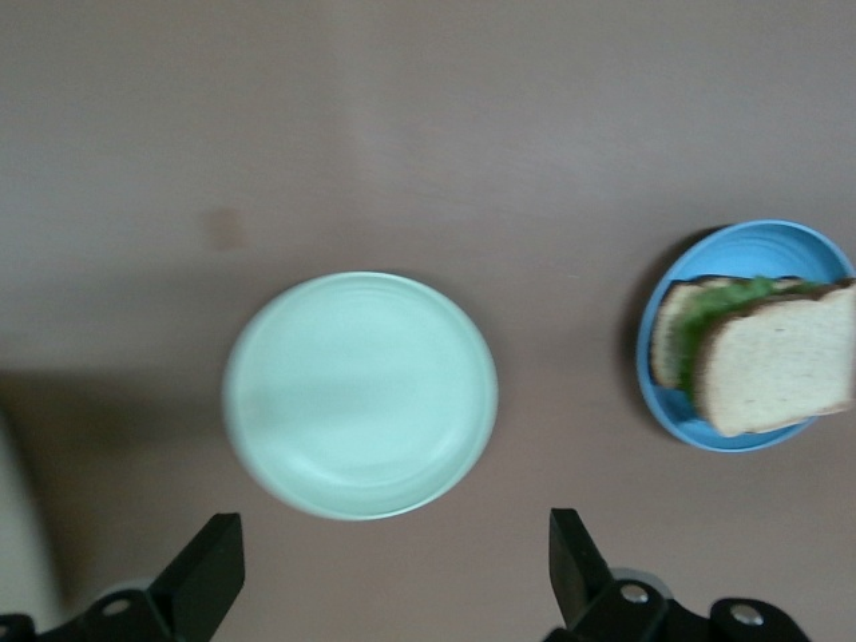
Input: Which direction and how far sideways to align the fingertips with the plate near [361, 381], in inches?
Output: 1.8 in left.
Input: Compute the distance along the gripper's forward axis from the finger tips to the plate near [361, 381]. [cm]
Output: 24.7 cm.
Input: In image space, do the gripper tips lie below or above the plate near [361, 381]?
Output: Below.
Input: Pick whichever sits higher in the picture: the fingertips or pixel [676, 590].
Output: The fingertips.
